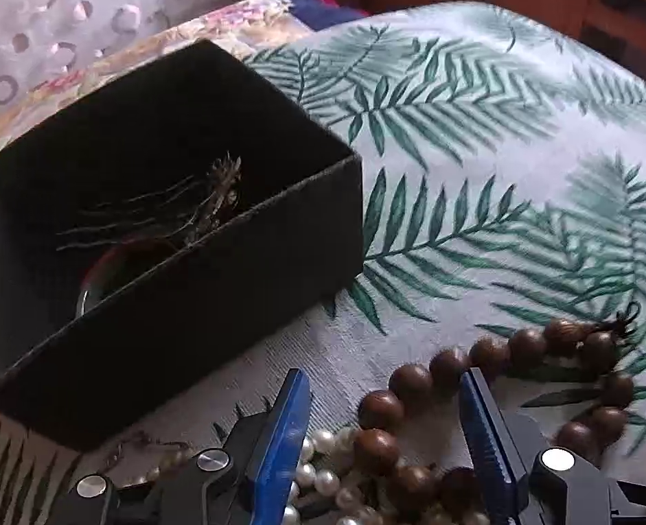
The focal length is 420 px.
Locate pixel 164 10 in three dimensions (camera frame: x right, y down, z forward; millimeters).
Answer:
(-775, -1151, 1608)

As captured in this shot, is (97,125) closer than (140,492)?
No

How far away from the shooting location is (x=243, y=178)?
0.18 m

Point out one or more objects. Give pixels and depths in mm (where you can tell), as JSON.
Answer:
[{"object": "black open box", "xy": [167, 302], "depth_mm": 105}, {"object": "palm-leaf cloth", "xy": [524, 151], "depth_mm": 194}, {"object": "dark bangle", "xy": [105, 281]}, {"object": "brown wooden bead bracelet", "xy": [524, 343]}]

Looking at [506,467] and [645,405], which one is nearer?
[506,467]

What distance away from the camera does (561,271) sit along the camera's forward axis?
0.488 ft

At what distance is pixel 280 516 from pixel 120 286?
0.12 metres

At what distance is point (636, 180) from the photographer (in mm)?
176

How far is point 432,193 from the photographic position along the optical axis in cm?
18.0

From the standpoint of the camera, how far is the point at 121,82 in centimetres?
16.7

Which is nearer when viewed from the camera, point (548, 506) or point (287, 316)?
point (548, 506)

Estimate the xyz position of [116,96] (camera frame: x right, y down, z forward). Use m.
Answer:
(-0.098, -0.076, 0.169)

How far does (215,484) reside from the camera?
0.236 ft

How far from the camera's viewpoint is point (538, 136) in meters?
0.20

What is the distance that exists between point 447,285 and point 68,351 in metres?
0.13

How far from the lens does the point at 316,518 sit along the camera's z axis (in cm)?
10.8

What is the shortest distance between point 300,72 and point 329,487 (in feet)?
0.79

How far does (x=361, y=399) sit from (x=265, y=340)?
0.04m
